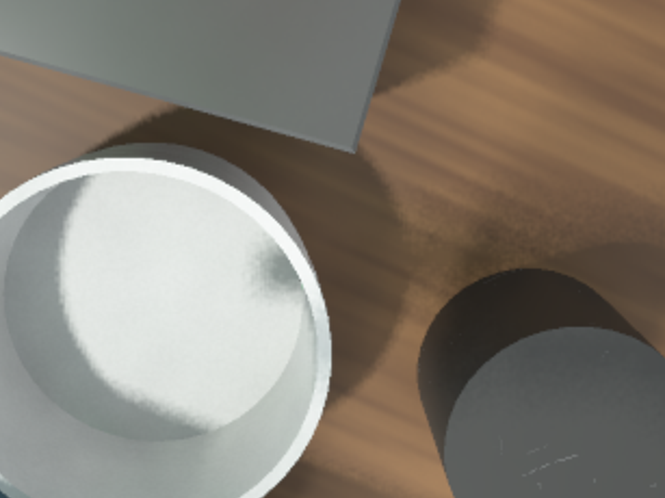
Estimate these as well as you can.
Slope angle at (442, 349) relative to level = 90 degrees
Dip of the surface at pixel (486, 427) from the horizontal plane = 0 degrees
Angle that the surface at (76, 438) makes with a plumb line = 6 degrees
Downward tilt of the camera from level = 75 degrees
